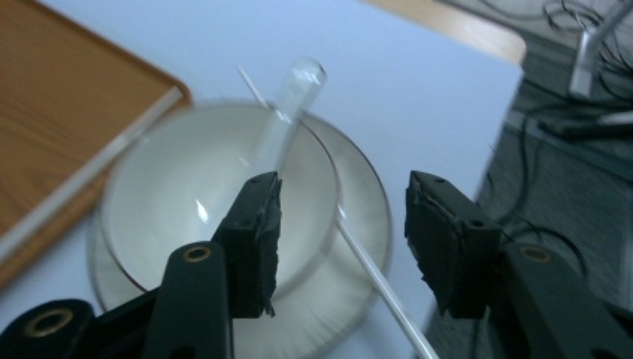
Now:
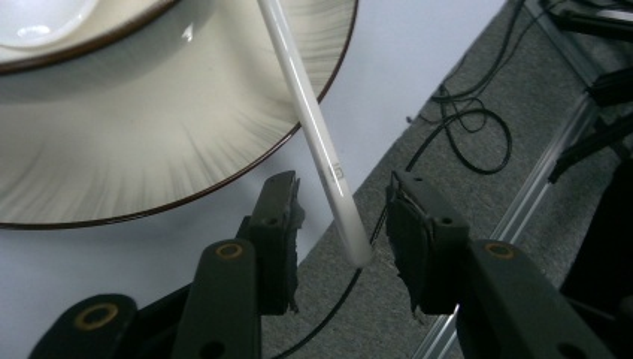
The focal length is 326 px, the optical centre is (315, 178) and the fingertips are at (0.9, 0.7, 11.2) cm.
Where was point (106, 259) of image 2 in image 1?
out of view
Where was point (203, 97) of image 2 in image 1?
[317, 287]
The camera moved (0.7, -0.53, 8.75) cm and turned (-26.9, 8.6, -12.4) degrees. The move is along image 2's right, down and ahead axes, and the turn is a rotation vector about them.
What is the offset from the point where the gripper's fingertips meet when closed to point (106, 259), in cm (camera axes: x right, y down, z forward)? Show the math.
Same point in image 1: out of view, so can't triangulate
Depth ≈ 12.0 cm
Right of the camera = (x - centre x) × depth / focal length = (106 - 315) × 12.0 / 326 = -7.7 cm
Down from the camera = (y - centre y) × depth / focal length = (259 - 178) × 12.0 / 326 = 3.0 cm
From the fingertips = (right, down, depth) - fingertips = (-7.7, 3.0, 12.0) - (0.9, 0.7, 11.2) = (-8.6, 2.3, 0.8) cm
Between the fingers? no
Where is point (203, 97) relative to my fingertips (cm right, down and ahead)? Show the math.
Same point in image 1: (317, 287)
Lens distortion: small
Without the rotation = (317, 287) rotated by (26.9, -8.6, 12.4) degrees = (262, 124)
Shift in x = 262 - 203 = 59 px
Pixels from centre = 262 - 315 = -53 px
Depth = (focal length × move right - pixels from centre × move ahead) / shift = (326 × 0.7 - (-53) × 8.75) / 59 = (228.2 - (-463.75)) / 59 = 691.95 / 59 = 11.7 cm
Right of the camera = (x - centre x) × depth / focal length = (203 - 315) × 11.7 / 326 = -4.0 cm
Down from the camera = (y - centre y) × depth / focal length = (97 - 178) × 11.7 / 326 = -2.9 cm
From the fingertips = (right, down, depth) - fingertips = (-4.0, -2.9, 11.7) - (0.9, 0.7, 11.2) = (-4.9, -3.6, 0.5) cm
Between the fingers? no
